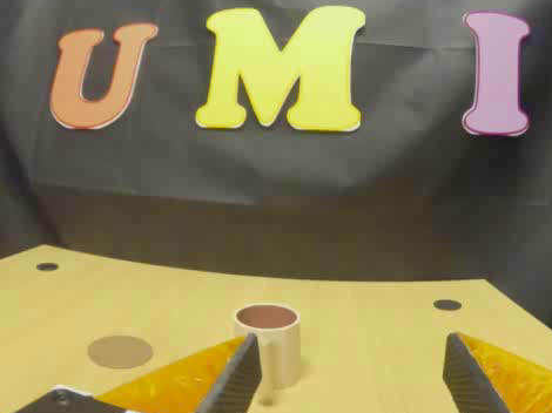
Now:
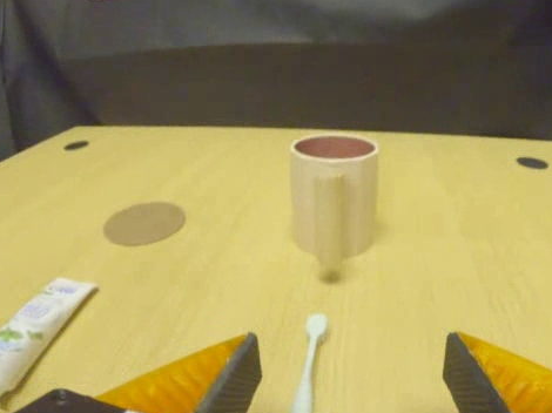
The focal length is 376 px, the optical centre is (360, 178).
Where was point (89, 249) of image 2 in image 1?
[79, 367]
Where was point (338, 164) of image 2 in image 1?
[269, 333]
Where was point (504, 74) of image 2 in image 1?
[423, 225]
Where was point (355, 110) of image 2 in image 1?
[293, 261]
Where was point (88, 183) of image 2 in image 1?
[65, 309]
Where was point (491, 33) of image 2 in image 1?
[411, 190]
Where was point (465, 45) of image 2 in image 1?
[388, 202]
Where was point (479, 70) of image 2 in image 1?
[401, 224]
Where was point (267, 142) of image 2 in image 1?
[215, 289]
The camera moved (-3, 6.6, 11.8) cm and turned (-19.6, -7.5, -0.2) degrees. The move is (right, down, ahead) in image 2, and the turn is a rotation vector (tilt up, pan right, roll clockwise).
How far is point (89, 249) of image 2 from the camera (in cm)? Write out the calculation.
In image 1: (79, 367)
Lens distortion: too large to triangulate
Depth by eye ≈ 30.4 cm
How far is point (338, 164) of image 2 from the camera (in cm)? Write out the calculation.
In image 1: (269, 333)
Lens distortion: too large to triangulate
Depth by eye ≈ 29.5 cm
